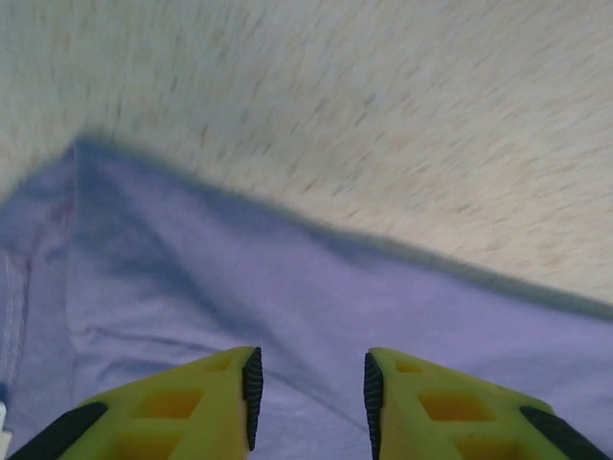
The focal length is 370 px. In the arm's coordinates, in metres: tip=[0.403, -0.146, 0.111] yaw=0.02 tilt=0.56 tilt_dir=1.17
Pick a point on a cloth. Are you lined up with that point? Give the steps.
Cloth: at (141, 272)
Where the gripper would land: (266, 305)
Offset right in the picture ≈ -0.059 m
Offset up in the picture ≈ 0.017 m
Picture right, in the arm's axes = (cos(yaw), sin(yaw)) = (cos(0.02), sin(0.02)) = (1.000, 0.020)
Picture up, in the arm's axes = (-sin(yaw), cos(yaw)) = (-0.020, 1.000)
Move = offset right × picture right + offset up × picture up = -0.059 × (1.000, 0.020) + 0.017 × (-0.020, 1.000) = (-0.059, 0.016) m
Target = tip + move = (0.403, -0.146) + (-0.059, 0.016) = (0.344, -0.130) m
Distance to move = √((-0.059)² + 0.016²) = 0.061 m
Lined up (within 0.02 m)? 0.061 ≥ 0.02, so no
